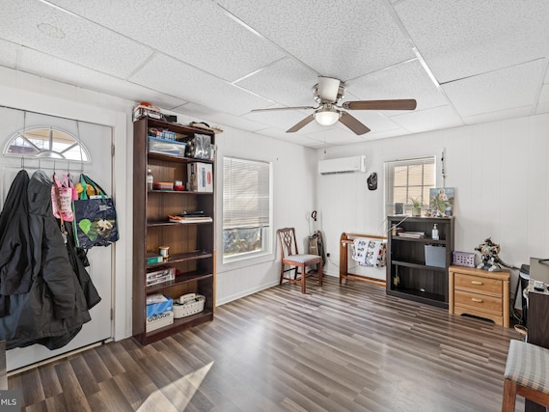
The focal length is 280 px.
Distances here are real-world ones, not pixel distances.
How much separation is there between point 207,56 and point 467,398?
3.07 meters

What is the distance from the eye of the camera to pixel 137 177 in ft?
9.00

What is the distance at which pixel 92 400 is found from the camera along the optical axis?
6.23 ft

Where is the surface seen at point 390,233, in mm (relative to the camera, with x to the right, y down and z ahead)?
(1710, 402, 4196)

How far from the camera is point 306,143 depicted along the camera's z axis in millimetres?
4894

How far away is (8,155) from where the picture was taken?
2.09 meters

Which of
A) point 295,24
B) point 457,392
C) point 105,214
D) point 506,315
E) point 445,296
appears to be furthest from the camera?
point 445,296

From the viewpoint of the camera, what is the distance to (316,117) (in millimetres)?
2337

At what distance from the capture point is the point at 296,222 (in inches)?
197

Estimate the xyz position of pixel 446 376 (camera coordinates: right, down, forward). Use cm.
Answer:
(138, 138, 229)

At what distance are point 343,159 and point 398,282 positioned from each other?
2164mm

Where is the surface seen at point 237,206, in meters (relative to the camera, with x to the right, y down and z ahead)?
(-0.54, 0.00, 4.01)

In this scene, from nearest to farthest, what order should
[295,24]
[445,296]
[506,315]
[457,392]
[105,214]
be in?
[295,24]
[457,392]
[105,214]
[506,315]
[445,296]

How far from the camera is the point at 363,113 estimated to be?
324 cm

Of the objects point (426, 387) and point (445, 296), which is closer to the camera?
point (426, 387)

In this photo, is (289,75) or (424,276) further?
(424,276)

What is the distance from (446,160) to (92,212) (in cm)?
443

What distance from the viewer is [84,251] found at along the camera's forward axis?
96.3 inches

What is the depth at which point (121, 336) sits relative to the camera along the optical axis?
108 inches

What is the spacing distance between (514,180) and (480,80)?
6.03 ft

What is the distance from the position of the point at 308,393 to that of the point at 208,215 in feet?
6.69

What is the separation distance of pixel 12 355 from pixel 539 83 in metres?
4.92

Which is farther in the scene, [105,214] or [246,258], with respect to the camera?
[246,258]
